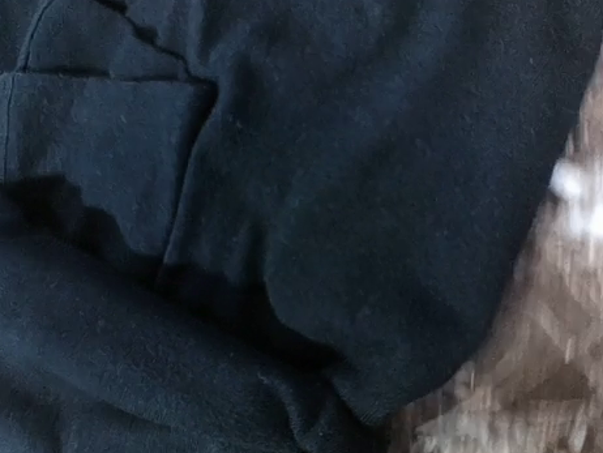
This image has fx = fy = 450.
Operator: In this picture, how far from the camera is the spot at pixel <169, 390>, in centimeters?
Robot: 10.4 centimeters.
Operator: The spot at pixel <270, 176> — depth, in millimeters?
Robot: 104 millimeters.
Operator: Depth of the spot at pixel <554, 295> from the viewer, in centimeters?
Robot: 7.6 centimeters.
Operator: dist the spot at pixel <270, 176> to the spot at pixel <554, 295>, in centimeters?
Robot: 6.7 centimeters.
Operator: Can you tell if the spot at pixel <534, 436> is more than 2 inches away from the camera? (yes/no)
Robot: Yes.
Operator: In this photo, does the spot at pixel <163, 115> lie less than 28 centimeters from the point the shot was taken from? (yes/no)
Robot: Yes.
